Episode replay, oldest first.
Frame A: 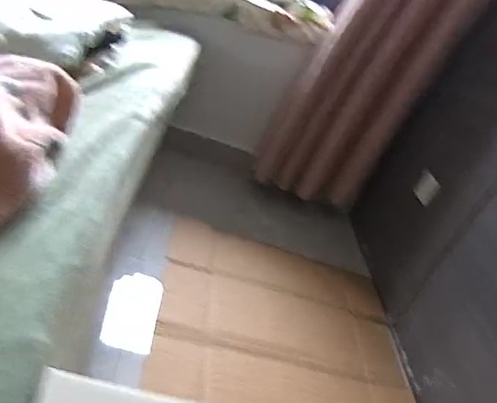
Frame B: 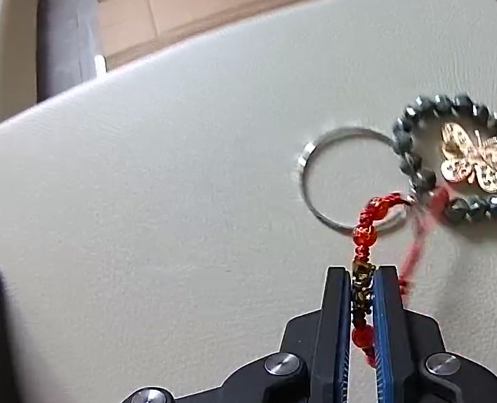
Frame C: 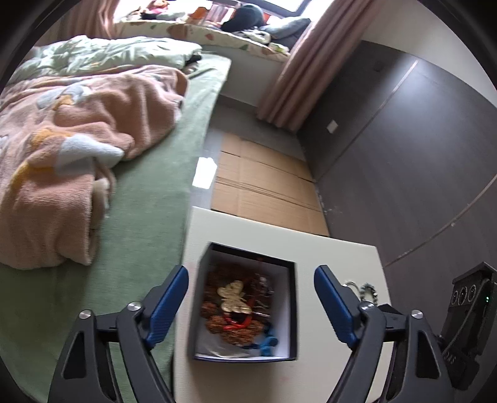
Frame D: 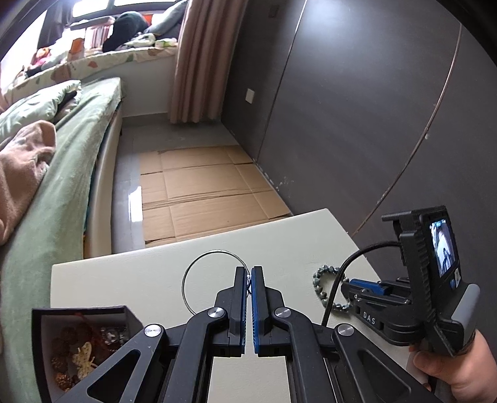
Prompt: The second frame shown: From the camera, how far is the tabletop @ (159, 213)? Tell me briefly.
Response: Looks like 0.19 m.

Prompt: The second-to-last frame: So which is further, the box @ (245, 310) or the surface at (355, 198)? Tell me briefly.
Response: the surface at (355, 198)

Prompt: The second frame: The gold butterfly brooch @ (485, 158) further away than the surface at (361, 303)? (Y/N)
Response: Y

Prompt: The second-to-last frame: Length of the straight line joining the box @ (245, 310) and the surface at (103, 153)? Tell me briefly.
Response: Best guess: 0.26 m.

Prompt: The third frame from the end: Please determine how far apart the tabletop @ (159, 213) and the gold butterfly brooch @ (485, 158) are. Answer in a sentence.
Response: The distance is about 0.15 m.

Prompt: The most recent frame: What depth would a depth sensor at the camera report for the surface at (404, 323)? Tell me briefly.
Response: Roughly 0.10 m.

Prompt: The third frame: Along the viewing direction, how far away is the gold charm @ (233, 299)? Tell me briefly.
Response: Approximately 0.19 m.

